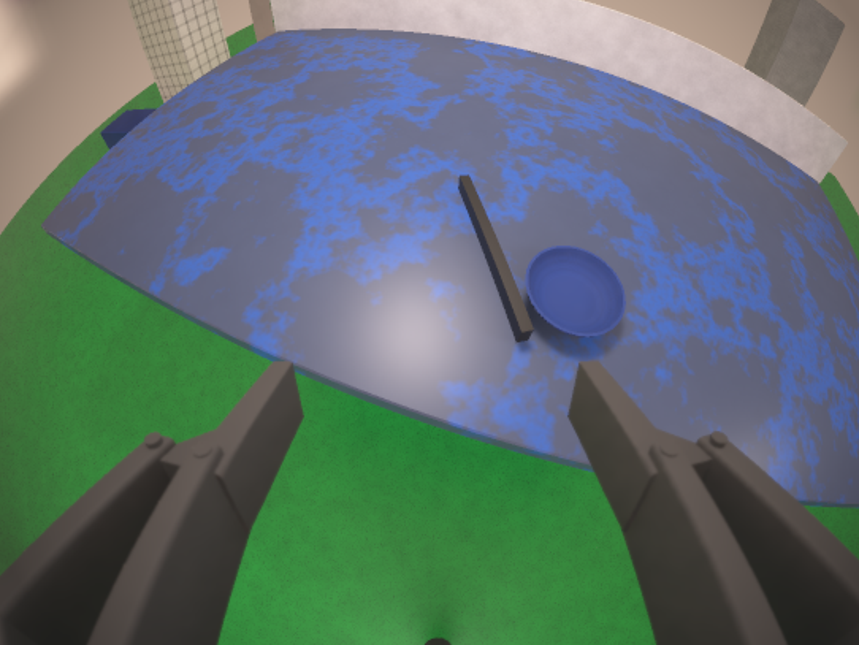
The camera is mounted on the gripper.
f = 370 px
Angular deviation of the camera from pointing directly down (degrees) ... 29°
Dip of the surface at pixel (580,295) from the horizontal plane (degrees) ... 0°
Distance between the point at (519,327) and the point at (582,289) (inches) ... 4in
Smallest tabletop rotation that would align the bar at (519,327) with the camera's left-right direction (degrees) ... 78°
